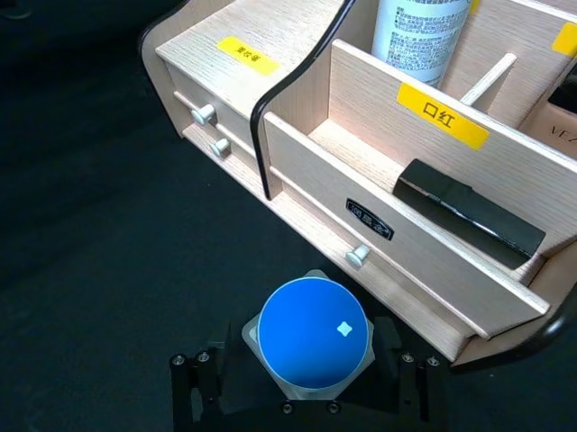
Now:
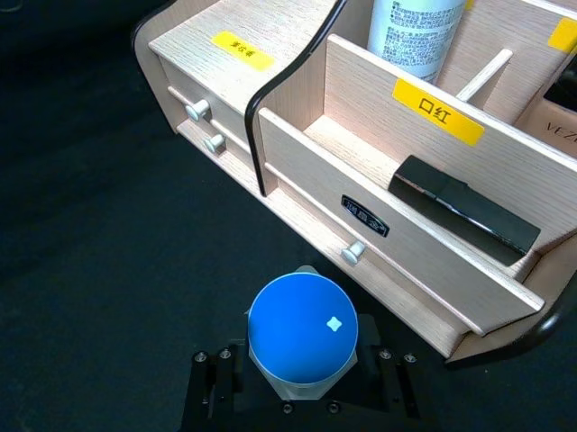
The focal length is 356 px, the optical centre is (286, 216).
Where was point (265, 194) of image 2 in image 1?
[270, 198]
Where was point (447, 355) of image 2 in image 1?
[452, 358]
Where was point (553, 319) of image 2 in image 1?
[558, 323]
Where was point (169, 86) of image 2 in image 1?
[175, 91]
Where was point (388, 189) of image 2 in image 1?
[392, 192]
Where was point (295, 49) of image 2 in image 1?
[300, 54]
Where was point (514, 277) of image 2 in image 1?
[519, 281]
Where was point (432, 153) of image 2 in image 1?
[436, 157]
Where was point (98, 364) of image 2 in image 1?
[105, 367]
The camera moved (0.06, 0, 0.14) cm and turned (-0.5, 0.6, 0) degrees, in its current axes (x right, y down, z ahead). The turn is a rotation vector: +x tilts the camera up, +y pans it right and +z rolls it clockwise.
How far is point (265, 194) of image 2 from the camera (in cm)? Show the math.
Match in image 1: (270, 198)
Lens distortion: small
Without the rotation = (270, 198) rotated by (0.5, -0.6, 0) degrees = (266, 195)
Disparity in x = 266 - 265 = 1 px, too small to triangulate
Depth ≈ 26.2 cm
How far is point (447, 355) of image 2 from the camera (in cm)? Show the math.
Match in image 1: (452, 358)
Lens distortion: small
Without the rotation = (452, 358) rotated by (0.5, -0.6, 0) degrees = (447, 354)
Disparity in y = 354 - 355 = -1 px, too small to triangulate
Depth ≈ 20.7 cm
